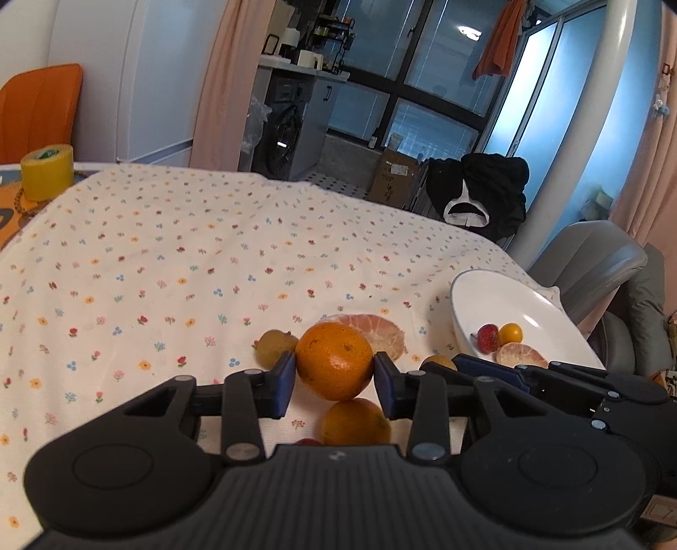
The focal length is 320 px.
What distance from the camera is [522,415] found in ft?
0.243

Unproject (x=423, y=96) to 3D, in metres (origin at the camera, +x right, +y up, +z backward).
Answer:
(0.707, 1.486, -2.266)

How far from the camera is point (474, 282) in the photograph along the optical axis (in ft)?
1.010

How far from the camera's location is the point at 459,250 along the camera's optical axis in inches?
17.62

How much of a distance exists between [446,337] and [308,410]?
151mm

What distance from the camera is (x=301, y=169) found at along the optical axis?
7.661ft

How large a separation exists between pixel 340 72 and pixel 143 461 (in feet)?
9.357

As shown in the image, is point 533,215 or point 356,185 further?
point 356,185

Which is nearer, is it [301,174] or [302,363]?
[302,363]

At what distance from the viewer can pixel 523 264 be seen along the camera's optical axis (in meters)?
1.175

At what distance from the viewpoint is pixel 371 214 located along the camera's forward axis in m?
0.447

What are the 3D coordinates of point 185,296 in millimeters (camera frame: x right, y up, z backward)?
(-115, -16, -218)

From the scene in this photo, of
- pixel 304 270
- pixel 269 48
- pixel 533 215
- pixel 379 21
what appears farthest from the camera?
pixel 379 21

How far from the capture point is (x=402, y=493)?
4.6 cm

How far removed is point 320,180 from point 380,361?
8.389 feet

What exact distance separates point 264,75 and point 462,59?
70.30 inches

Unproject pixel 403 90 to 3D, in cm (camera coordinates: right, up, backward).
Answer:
(54.1, 154.0, -229.0)

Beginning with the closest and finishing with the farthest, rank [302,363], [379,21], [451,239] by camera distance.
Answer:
[302,363] < [451,239] < [379,21]

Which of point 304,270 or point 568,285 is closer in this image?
point 304,270

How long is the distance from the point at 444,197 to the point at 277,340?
1.074 m

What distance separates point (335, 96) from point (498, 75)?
1381 millimetres

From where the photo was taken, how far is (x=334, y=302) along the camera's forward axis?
268 mm

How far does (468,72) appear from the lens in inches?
81.42
